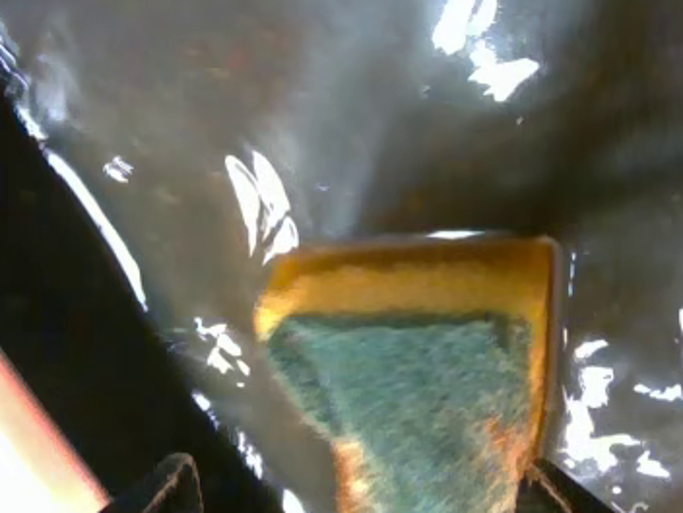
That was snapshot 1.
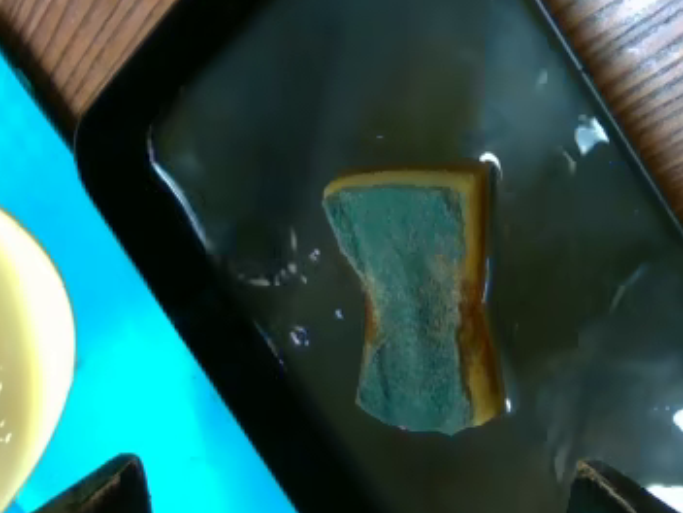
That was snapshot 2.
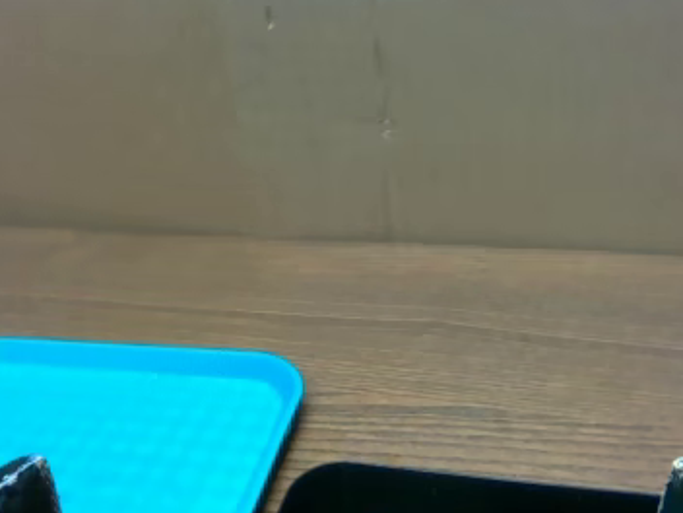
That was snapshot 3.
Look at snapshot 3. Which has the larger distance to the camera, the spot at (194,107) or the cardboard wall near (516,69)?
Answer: The spot at (194,107)
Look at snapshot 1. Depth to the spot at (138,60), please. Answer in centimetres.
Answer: 12.6cm
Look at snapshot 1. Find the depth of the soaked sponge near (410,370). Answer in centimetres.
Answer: 10.4cm
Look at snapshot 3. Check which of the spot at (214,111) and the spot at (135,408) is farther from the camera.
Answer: The spot at (214,111)
